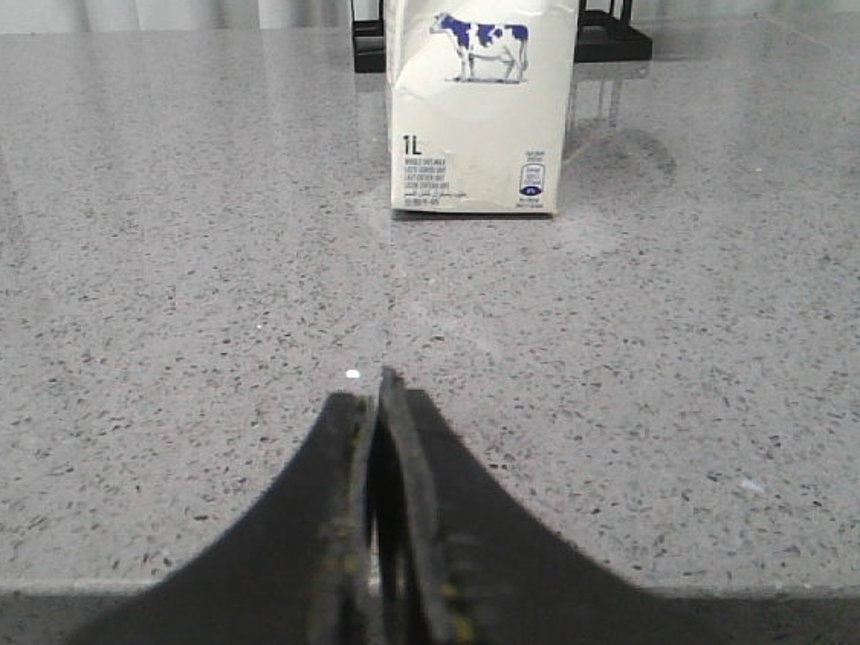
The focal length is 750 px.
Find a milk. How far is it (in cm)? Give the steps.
Location: (481, 9)
Edge pixels: (388, 71), (570, 74)
Span in pixels = sqrt((570 - 388)^2 + (74 - 71)^2) = 182 px
True span: about 7.3 cm
Depth = focal length * true span / span in pixels = 750 * 7.3 / 182 = 30.1 cm
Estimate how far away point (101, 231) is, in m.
0.338
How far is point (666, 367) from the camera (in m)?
0.235
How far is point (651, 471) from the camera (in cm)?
19.6
